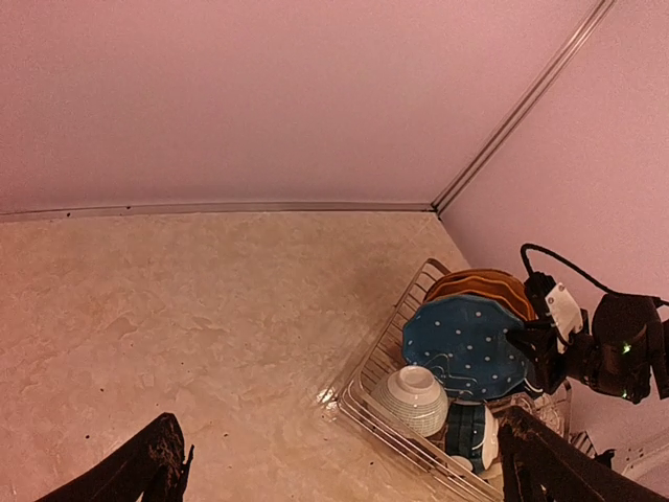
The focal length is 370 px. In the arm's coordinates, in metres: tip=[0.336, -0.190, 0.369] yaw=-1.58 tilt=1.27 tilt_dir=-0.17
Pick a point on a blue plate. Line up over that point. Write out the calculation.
Blue plate: pixel (454, 335)
Where the gripper would land: (193, 501)
Gap right in the image ≈ 0.304 m
Gap up in the image ≈ 0.235 m
Image right, in the arm's axes = (cos(yaw), sin(yaw)) = (cos(-1.58), sin(-1.58)) = (-0.009, -1.000)
Image up, in the arm's axes = (-sin(yaw), cos(yaw)) = (1.000, -0.009)
Move = gap right * image right + gap up * image up = 0.304 * (-0.009, -1.000) + 0.235 * (1.000, -0.009) = (0.232, -0.306) m
Target = tip + move = (0.336, -0.190) + (0.232, -0.306) = (0.568, -0.496) m
Distance to move = sqrt(0.232^2 + (-0.306)^2) = 0.384 m
Lined up before the move (within 0.02 m)? 0.384 >= 0.02, so no
